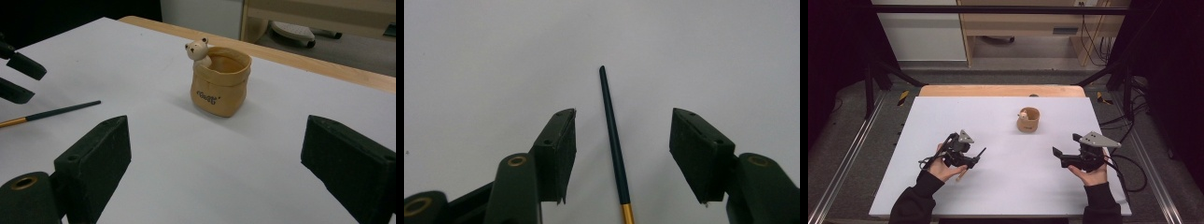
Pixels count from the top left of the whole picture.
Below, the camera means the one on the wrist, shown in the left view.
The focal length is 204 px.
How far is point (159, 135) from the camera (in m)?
0.278
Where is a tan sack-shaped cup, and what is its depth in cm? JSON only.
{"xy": [220, 88], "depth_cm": 26.4}
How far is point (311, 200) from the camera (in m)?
0.207
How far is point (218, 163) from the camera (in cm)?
24.2
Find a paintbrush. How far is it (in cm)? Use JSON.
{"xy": [60, 112], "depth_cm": 31.7}
